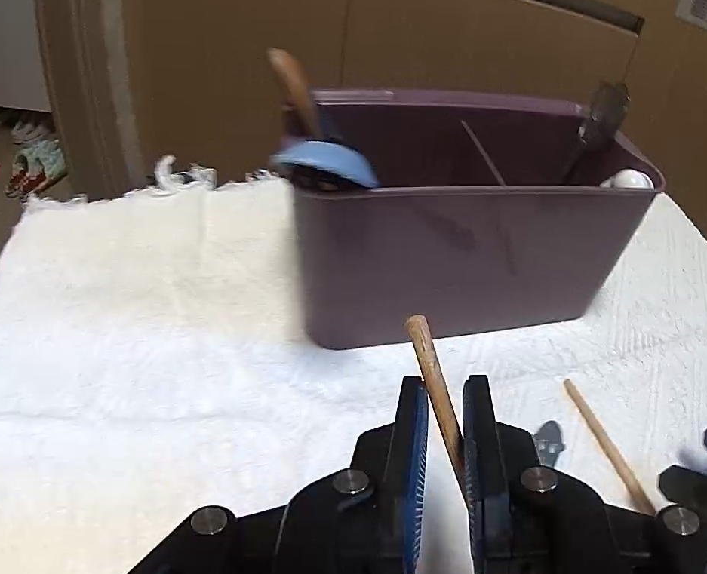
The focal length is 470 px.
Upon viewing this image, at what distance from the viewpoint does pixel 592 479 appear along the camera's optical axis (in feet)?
0.709

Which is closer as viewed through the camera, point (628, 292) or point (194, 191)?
point (628, 292)

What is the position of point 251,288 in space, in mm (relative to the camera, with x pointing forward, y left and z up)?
(300, 67, -1)

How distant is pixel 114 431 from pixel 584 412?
0.890ft

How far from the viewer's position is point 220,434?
9.17 inches

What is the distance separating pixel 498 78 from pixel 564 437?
614mm

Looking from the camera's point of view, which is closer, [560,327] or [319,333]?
[319,333]

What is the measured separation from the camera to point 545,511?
0.070m

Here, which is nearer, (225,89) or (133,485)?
(133,485)

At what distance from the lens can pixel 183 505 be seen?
20.4 centimetres

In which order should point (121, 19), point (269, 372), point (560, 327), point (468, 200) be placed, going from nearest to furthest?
point (468, 200)
point (269, 372)
point (560, 327)
point (121, 19)

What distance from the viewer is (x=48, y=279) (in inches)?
11.58

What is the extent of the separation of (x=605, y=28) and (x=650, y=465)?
2.059 ft

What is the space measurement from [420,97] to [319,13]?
557mm

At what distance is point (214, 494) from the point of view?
0.210 m

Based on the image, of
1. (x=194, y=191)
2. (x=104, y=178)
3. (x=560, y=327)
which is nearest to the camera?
(x=560, y=327)

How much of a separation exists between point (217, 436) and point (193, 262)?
0.425 ft

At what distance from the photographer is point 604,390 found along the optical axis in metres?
0.256

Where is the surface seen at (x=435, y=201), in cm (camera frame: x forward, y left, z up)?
(20.2, -3.6, 3.8)

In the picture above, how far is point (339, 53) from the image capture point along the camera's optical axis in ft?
2.377

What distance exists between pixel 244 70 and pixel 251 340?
0.704 m

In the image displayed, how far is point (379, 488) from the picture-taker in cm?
8.5

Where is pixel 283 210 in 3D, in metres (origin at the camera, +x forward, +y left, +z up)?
(0.352, 0.055, 0.057)
